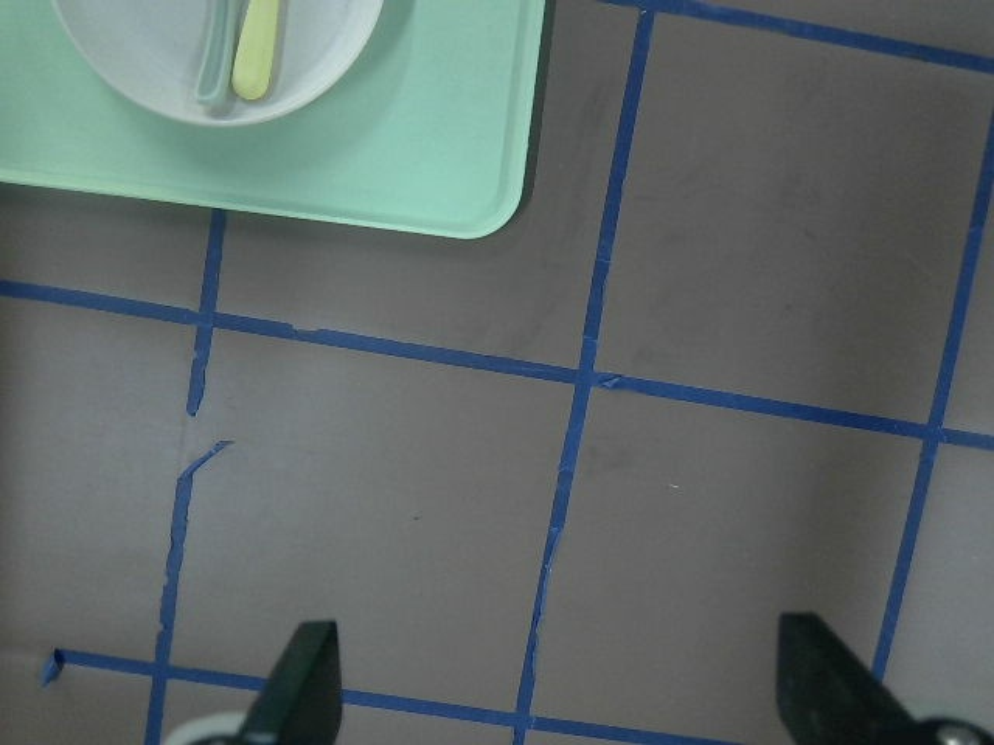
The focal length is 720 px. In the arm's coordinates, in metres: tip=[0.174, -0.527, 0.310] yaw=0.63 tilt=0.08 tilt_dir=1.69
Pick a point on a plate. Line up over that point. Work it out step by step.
Plate: at (143, 45)
Where the gripper would land: (504, 447)
Error right in the image ≈ -0.216 m
Error up in the image ≈ 0.255 m
Image right, in the arm's axes = (cos(yaw), sin(yaw)) = (cos(0.63), sin(0.63)) = (0.808, 0.589)
Image up, in the arm's axes = (-sin(yaw), cos(yaw)) = (-0.589, 0.808)
Move = error right * image right + error up * image up = -0.216 * (0.808, 0.589) + 0.255 * (-0.589, 0.808) = (-0.325, 0.079) m
Goal = tip + move = (0.174, -0.527) + (-0.325, 0.079) = (-0.151, -0.448) m
Length of the move = sqrt((-0.325)^2 + 0.079^2) = 0.334 m
Lined up before moving (within 0.02 m)? 0.334 >= 0.02, so no
